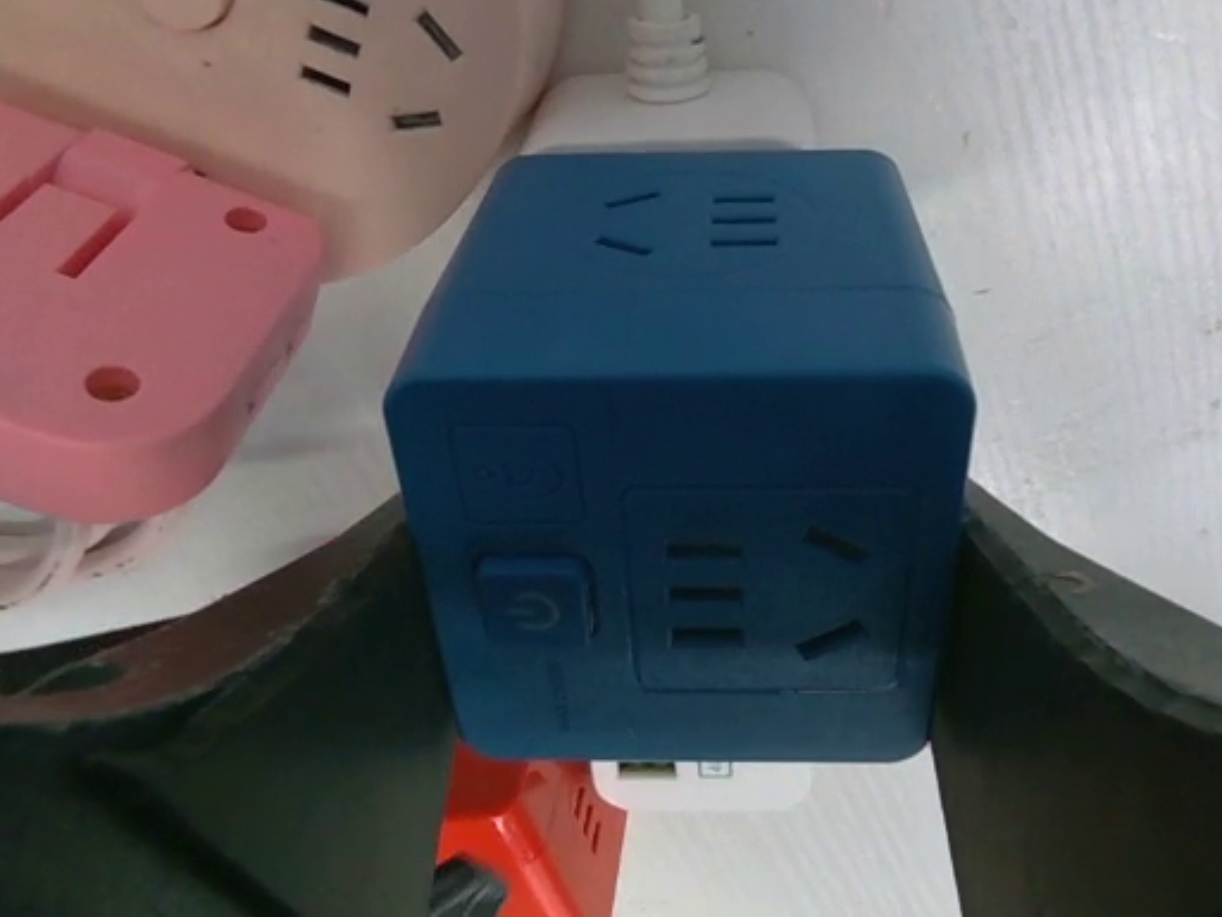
To drag the blue cube socket seen at (684, 403) across to the white power strip seen at (756, 113), does it go up or down in the image?
=> Up.
In the robot's view, is the blue cube socket seen at (684, 403) wider than 0.04 m? (yes/no)
=> Yes.
To end up at the blue cube socket seen at (684, 403), does the white power strip seen at (756, 113) have to move farther from the camera or closer to it?
=> Closer.
